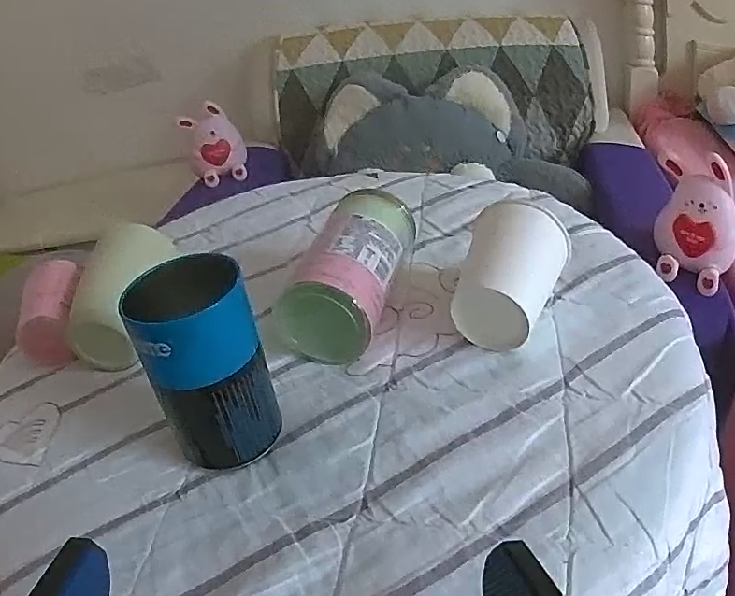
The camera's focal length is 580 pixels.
Question: Less than 70 centimetres from the camera: is that where the pink-and-green cup at (352, 290) is? Reply YES or NO.
Answer: YES.

Question: What's the distance between the white cup at (511, 286) and the pink-and-green cup at (352, 290) in cm? Tell me briefly.
Answer: My estimate is 9.7 centimetres.

Question: Need depth of the white cup at (511, 286) from the camera. Measure in cm. Tell me briefly.
Answer: Somewhere near 34.2 centimetres.

